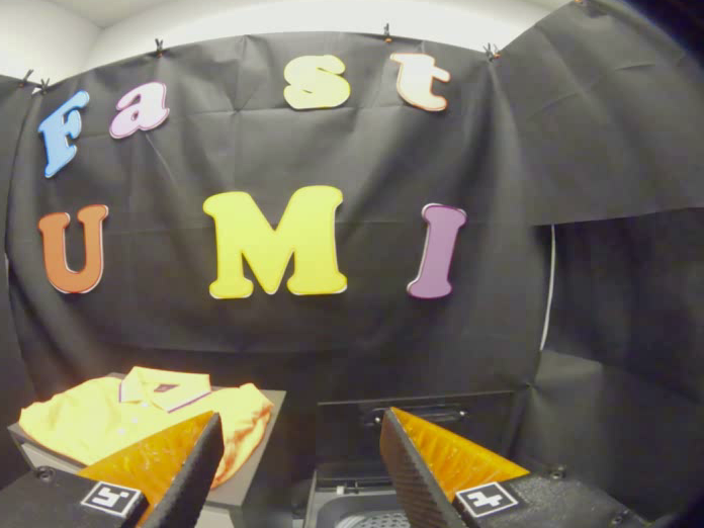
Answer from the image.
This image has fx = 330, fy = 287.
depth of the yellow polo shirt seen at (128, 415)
It's about 31.0 centimeters away.
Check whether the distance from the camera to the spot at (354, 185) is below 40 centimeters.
No.
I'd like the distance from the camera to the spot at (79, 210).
It's about 74.7 centimeters away.
